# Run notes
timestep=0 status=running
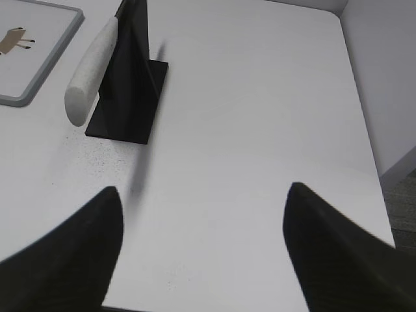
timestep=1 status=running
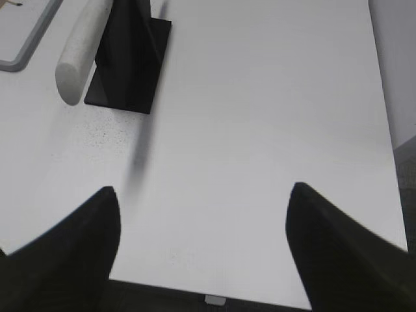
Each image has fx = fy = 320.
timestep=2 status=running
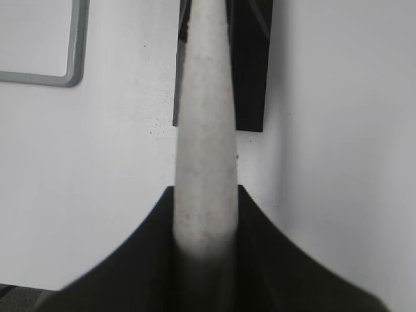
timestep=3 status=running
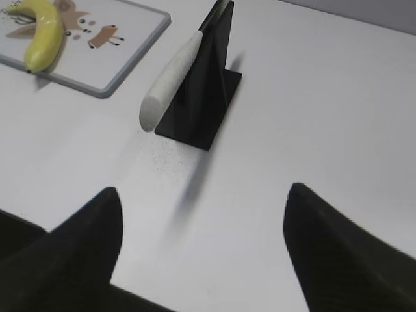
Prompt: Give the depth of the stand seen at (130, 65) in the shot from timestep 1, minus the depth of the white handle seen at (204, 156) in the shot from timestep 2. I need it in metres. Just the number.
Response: 0.285

